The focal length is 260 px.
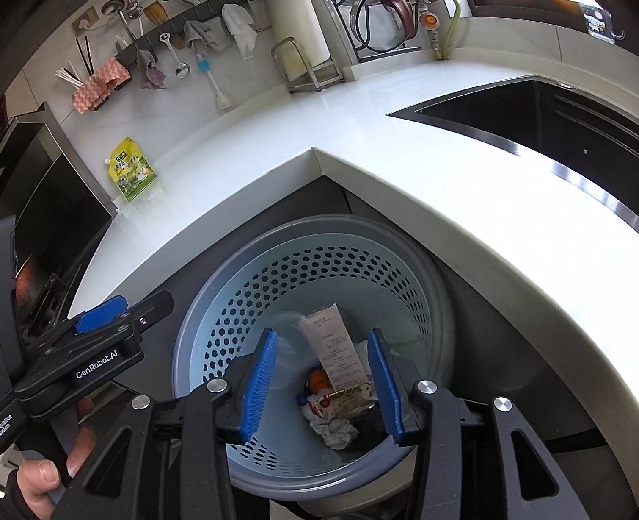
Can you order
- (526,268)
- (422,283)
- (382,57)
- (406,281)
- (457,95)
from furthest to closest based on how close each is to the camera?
(382,57) > (457,95) > (406,281) > (422,283) > (526,268)

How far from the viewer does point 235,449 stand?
176 millimetres

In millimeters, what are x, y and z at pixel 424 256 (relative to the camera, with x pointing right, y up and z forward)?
(82, 4, 193)

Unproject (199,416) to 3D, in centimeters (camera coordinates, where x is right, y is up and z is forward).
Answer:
(-3.4, -4.3, 5.8)

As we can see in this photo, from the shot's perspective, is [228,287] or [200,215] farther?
[228,287]

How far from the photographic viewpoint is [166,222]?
29.1cm

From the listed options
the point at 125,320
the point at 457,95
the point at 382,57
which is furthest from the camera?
the point at 382,57

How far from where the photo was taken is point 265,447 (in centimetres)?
21.8

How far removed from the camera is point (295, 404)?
0.38m

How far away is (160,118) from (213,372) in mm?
733

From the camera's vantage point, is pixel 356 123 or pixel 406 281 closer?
pixel 406 281

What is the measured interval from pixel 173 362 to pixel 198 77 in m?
0.76

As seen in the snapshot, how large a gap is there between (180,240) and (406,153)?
236 mm

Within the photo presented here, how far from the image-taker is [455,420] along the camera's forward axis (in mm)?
56

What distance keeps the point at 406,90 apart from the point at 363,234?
26.9cm

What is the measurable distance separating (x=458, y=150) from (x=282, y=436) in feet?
1.21

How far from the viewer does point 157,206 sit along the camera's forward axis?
15.07 inches

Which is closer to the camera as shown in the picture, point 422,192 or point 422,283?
point 422,192

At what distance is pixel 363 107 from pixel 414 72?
0.922 ft

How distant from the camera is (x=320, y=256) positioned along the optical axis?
309mm

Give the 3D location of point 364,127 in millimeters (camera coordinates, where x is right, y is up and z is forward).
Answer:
(48, 142, 250)

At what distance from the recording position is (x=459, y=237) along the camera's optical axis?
0.390 feet

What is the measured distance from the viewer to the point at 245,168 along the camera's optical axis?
0.29 meters
